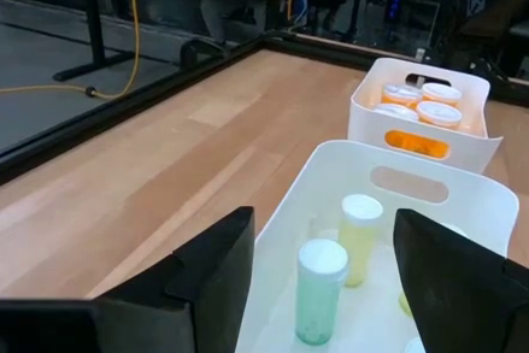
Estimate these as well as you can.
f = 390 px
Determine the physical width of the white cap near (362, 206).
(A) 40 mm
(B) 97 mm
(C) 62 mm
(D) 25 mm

D

